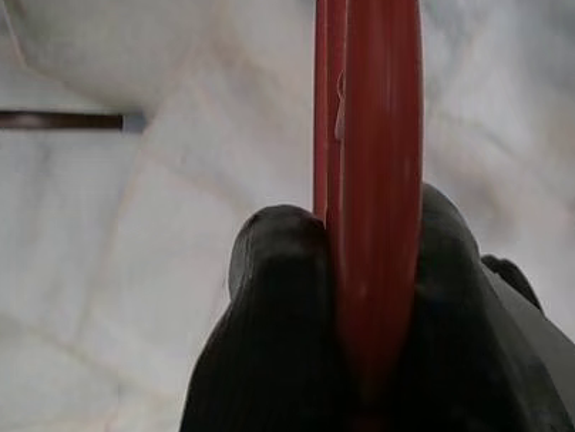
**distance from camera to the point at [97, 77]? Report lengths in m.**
0.690 meters.

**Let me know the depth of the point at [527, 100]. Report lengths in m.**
0.625 meters.

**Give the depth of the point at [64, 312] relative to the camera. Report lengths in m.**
0.736 meters.

